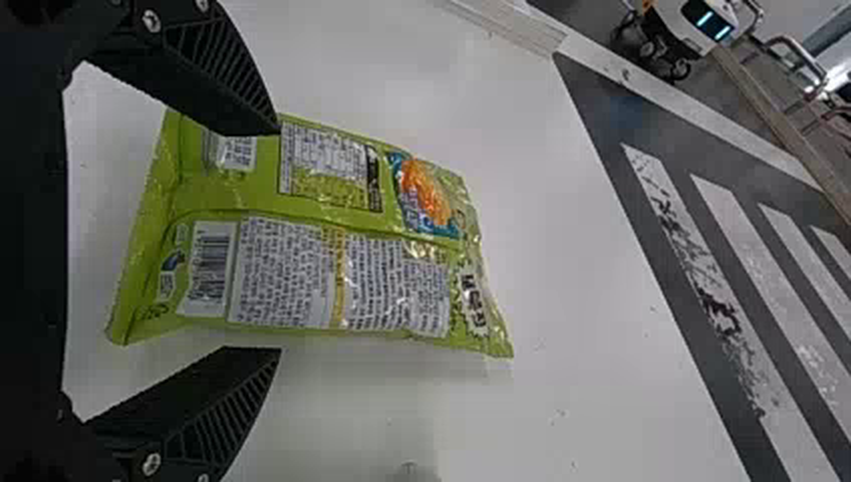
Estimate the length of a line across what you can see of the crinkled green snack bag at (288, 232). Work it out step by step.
True span ~ 21.8 cm
Endpoints: (134, 228), (477, 239)
Span in pixels = sqrt((477 - 134)**2 + (239 - 228)**2) = 343 px
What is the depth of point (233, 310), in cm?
21.7
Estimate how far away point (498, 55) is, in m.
0.639
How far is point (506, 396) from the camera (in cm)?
31.4
